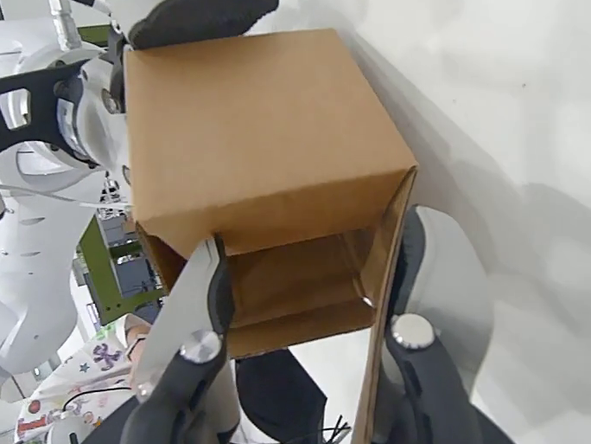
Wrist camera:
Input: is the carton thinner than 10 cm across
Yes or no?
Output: yes
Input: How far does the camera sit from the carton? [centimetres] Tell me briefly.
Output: It's roughly 12.4 cm from the lens.
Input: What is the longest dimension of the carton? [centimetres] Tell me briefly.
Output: I'd say 11.6 cm.
